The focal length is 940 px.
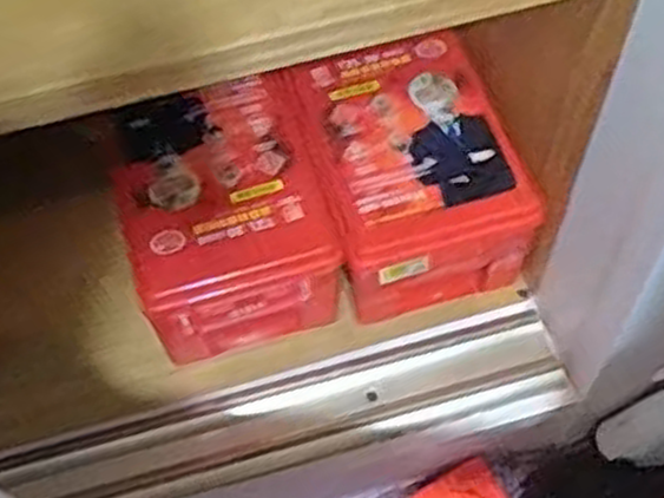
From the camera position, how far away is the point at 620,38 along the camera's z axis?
47.0cm

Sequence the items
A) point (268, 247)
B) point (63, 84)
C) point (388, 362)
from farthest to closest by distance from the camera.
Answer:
1. point (388, 362)
2. point (268, 247)
3. point (63, 84)

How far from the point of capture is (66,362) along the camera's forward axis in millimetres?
675

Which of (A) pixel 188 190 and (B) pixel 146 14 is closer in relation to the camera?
(B) pixel 146 14

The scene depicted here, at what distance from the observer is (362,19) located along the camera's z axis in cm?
42.6

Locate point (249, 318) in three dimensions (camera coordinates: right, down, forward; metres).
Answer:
(-0.058, 0.048, 0.654)

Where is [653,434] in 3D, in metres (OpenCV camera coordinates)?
(0.220, 0.127, 0.644)

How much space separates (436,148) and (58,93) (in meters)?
0.301

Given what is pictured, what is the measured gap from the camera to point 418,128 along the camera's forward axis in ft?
2.137

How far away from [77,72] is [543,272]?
0.385 meters

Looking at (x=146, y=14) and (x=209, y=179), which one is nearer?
(x=146, y=14)

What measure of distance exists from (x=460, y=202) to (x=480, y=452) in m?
0.194

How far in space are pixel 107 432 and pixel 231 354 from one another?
102 mm

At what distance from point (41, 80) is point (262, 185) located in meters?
0.239

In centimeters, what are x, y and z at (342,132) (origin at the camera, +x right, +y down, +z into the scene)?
(0.7, -8.0, 64.7)

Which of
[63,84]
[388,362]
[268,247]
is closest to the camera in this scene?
[63,84]

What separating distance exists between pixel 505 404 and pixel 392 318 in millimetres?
103

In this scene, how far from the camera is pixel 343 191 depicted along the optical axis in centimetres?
61.9

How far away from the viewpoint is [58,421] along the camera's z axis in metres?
0.674

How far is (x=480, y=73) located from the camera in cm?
67.2

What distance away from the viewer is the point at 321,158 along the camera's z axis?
2.084ft

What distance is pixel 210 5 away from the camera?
42.8cm

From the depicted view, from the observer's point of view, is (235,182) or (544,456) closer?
(235,182)
